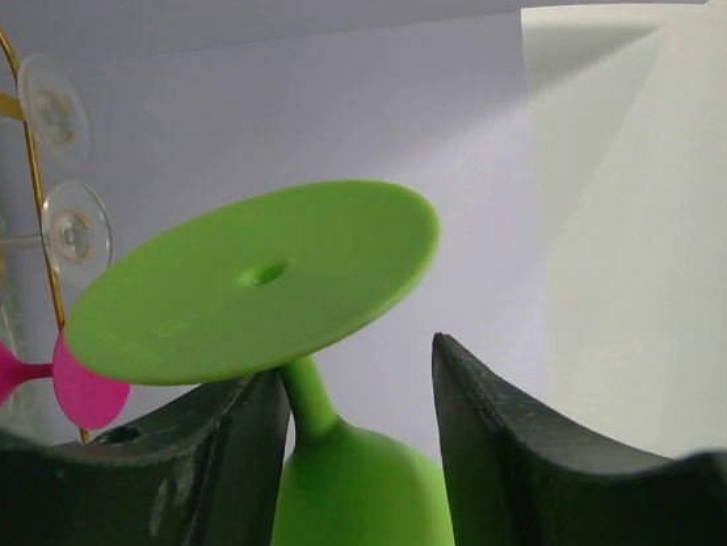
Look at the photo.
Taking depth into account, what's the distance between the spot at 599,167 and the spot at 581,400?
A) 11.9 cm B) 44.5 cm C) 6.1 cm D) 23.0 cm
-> B
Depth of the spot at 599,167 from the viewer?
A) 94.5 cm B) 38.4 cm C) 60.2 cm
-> A
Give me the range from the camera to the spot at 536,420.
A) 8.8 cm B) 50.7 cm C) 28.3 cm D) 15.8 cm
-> A
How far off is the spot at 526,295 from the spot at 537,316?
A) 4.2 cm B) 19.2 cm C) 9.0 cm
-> A
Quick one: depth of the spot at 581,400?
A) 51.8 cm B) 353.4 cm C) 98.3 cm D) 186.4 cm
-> C
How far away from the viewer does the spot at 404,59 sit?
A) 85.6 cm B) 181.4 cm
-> A
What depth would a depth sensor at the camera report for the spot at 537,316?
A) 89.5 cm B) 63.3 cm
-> A
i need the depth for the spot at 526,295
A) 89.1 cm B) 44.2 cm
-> A
